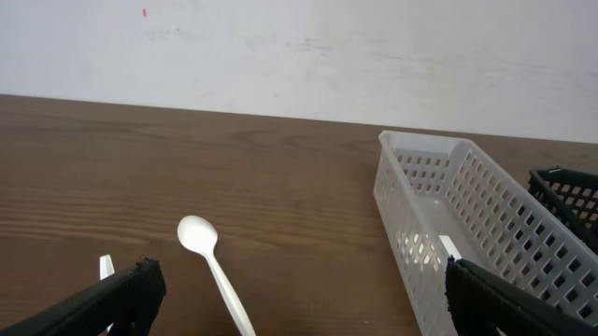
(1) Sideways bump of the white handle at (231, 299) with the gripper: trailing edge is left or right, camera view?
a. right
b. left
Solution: a
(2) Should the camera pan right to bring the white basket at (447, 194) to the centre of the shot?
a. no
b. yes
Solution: b
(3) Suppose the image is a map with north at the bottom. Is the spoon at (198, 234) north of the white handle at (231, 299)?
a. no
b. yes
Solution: a
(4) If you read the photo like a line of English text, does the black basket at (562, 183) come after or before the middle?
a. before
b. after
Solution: b
